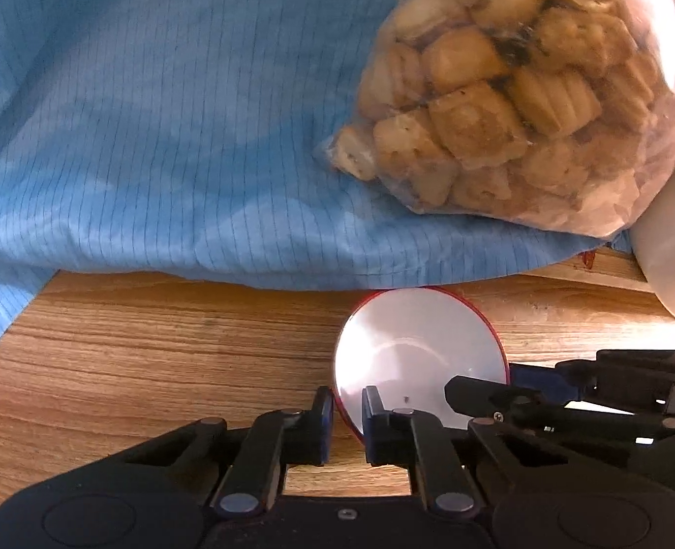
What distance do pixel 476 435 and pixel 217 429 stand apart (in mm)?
67

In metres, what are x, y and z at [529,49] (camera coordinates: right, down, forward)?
(0.054, -0.066, 0.082)

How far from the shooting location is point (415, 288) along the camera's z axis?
16.4 cm

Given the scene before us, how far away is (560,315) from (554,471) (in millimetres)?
200

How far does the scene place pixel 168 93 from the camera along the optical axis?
141mm

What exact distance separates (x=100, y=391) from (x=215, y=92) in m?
0.15

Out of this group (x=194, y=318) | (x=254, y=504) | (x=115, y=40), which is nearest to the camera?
(x=254, y=504)

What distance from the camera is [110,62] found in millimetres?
125

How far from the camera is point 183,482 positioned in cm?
6.0

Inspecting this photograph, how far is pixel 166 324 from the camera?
179 mm

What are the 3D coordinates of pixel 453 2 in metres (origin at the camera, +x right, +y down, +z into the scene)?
(0.033, -0.082, 0.084)

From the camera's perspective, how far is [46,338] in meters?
0.16

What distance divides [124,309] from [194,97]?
0.12 meters

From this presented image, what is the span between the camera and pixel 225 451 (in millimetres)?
84

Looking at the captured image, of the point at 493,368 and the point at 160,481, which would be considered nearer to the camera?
the point at 160,481

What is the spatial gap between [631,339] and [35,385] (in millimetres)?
417

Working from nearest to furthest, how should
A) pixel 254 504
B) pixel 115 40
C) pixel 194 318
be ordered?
pixel 254 504
pixel 115 40
pixel 194 318

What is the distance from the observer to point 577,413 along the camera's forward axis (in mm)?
98

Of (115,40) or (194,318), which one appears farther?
(194,318)

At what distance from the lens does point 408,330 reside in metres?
0.17

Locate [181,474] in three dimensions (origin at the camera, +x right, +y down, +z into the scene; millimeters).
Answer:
(-32, 39, 62)

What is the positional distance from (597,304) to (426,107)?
227 mm

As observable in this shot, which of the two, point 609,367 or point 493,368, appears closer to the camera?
point 609,367
